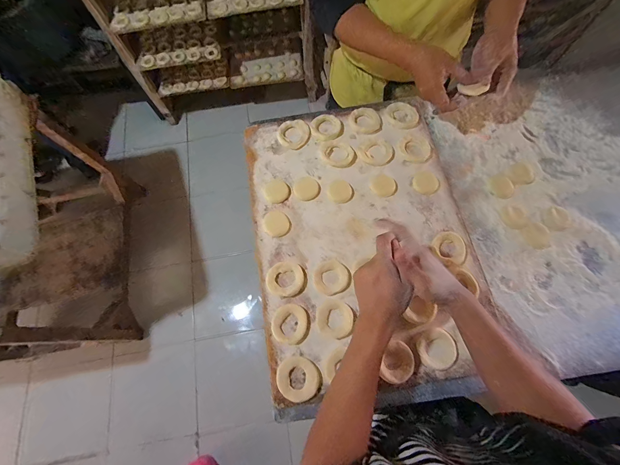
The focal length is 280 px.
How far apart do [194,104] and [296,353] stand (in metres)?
1.903

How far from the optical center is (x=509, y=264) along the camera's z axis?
0.549 metres

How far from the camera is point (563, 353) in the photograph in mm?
484

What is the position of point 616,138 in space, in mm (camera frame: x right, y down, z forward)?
(695, -213, 630)

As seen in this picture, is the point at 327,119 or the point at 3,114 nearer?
the point at 327,119

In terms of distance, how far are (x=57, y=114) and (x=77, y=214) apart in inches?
23.12

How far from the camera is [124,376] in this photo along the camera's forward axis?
137.9 cm

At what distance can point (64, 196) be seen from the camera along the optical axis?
1.612m

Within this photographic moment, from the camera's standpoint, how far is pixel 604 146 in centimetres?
62.3

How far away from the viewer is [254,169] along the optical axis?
2.029 ft

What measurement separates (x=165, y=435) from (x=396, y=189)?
1.552 m

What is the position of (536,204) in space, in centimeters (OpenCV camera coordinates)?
(47.7, -5.8, 58.6)

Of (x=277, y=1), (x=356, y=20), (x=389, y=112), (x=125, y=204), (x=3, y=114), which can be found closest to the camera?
(x=356, y=20)

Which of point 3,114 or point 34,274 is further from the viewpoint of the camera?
point 34,274

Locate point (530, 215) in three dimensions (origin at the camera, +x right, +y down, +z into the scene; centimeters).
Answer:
(44.5, -3.4, 56.1)

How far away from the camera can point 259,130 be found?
647mm

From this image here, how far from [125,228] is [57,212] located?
0.540m

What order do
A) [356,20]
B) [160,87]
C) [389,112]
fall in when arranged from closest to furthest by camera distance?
[356,20] < [389,112] < [160,87]

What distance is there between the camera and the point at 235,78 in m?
1.573

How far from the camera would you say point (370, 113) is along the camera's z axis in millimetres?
646

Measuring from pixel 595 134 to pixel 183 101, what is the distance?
201.5cm

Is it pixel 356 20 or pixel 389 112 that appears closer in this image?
pixel 356 20

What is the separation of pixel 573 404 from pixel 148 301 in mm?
1567
